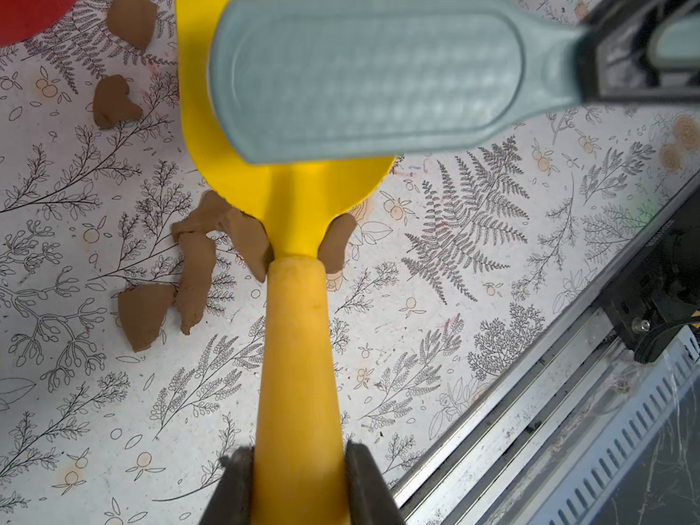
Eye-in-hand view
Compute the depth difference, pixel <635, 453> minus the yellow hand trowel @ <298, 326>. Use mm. Around 256 millimeters
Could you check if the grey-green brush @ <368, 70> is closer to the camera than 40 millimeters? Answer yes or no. No
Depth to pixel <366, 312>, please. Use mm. Around 269 millimeters
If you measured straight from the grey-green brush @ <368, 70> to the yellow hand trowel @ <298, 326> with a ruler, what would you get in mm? Around 62 millimeters
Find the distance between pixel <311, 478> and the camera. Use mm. Around 77 millimeters
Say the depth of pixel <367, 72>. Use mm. Around 87 millimeters
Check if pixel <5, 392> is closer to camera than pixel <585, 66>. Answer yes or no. No
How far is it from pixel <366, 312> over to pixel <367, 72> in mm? Around 199 millimeters
